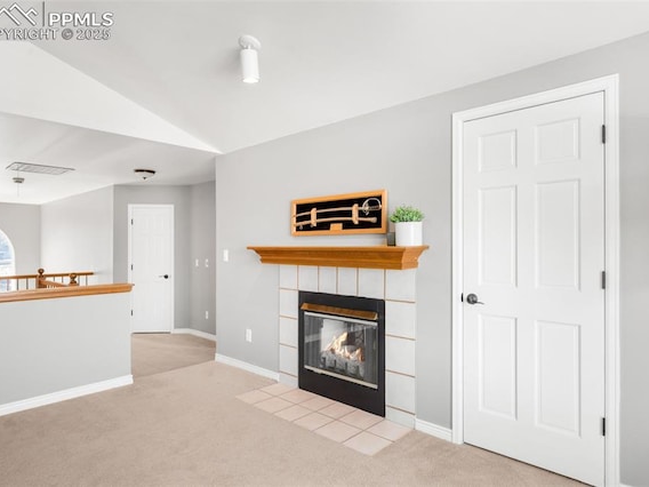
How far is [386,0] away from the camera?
209 cm

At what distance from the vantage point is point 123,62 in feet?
9.88

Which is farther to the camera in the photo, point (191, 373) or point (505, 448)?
point (191, 373)

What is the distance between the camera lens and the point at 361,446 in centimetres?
259

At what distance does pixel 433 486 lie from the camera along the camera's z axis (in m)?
2.15

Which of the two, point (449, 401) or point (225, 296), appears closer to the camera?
point (449, 401)

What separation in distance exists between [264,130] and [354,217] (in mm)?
1303

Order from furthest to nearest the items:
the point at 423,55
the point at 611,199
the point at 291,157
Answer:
the point at 291,157, the point at 423,55, the point at 611,199

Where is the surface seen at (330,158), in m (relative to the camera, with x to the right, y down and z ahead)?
(0.05, -0.71, 3.45)

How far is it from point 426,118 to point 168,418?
2.82m

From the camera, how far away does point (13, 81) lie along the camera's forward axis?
9.73ft

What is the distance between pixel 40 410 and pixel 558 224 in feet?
12.7

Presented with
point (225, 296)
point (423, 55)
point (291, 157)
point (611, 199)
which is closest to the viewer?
point (611, 199)

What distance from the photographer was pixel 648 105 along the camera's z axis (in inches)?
77.6

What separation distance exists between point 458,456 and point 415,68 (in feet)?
7.79

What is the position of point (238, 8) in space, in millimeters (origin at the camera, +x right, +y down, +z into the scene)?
(-477, -1304, 2313)

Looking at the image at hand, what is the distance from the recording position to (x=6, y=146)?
398cm

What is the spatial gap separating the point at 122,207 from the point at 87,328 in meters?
3.10

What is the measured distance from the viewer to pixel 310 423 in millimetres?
2944

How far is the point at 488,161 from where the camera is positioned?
99.2 inches

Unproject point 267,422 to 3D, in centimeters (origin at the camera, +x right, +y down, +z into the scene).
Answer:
(-40, 128, 297)

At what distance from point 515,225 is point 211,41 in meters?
2.19

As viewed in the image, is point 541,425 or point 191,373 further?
point 191,373
